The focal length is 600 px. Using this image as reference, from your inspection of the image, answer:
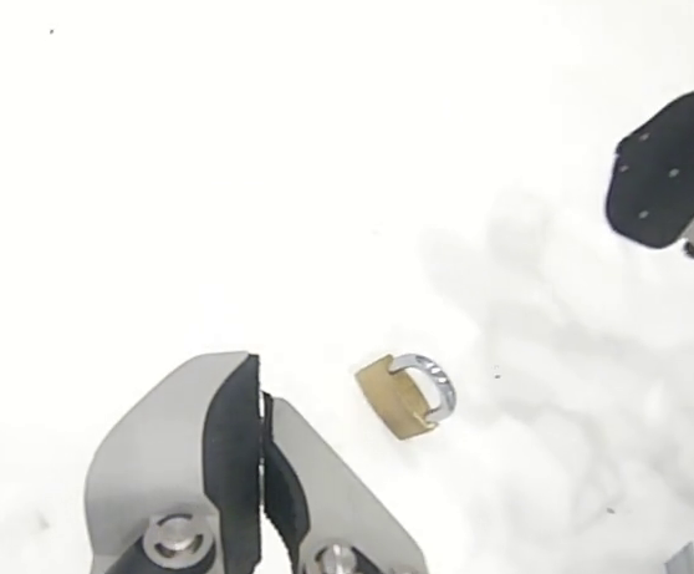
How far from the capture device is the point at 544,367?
394 millimetres

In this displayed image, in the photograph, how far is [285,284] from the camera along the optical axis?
341 millimetres

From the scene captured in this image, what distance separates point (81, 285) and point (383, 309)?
0.17 metres

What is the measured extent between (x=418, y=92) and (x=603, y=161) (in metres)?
0.15

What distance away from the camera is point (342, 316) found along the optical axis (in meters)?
0.35

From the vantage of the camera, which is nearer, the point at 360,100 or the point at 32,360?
the point at 32,360

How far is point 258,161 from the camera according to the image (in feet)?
1.18

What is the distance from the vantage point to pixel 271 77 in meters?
0.38

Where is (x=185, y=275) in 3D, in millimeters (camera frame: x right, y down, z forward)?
(-86, -7, 319)

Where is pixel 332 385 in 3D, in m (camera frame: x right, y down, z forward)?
(-0.008, 0.054, 0.331)

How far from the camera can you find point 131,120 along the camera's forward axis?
33.7 centimetres

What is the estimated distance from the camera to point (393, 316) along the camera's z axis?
1.186ft

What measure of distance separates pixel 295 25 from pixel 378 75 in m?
0.06

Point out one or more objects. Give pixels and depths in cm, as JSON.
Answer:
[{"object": "small brass padlock", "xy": [407, 391], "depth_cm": 31.9}]

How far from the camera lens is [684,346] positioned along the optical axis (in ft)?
1.48

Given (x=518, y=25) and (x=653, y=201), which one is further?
(x=518, y=25)

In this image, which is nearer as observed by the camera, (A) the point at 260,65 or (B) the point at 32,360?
(B) the point at 32,360

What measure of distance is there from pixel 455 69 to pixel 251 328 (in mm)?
240
